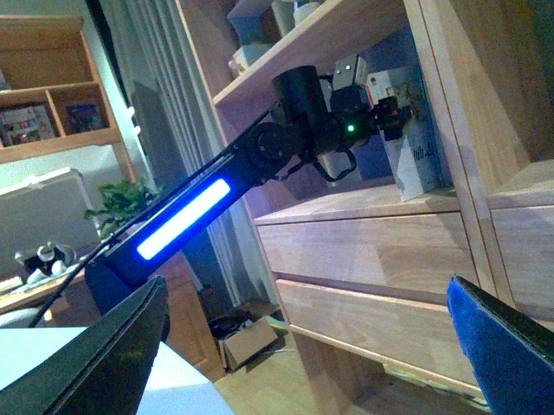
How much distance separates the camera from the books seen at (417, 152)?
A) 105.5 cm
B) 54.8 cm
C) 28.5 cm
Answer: B
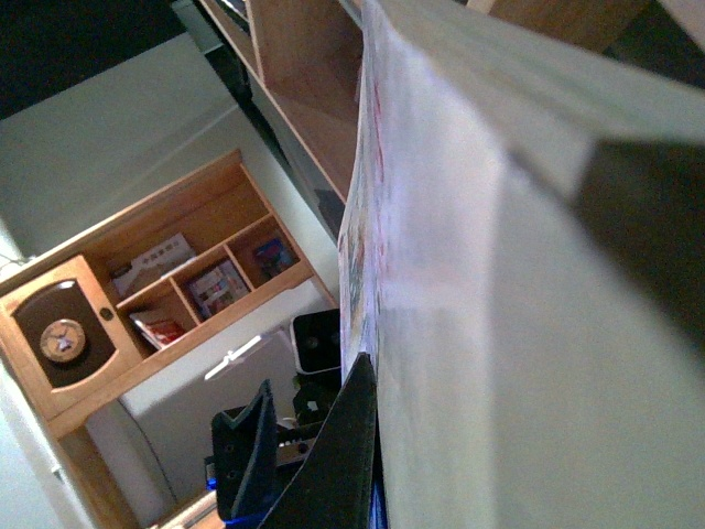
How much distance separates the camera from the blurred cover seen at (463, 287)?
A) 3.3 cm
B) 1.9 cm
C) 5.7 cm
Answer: C
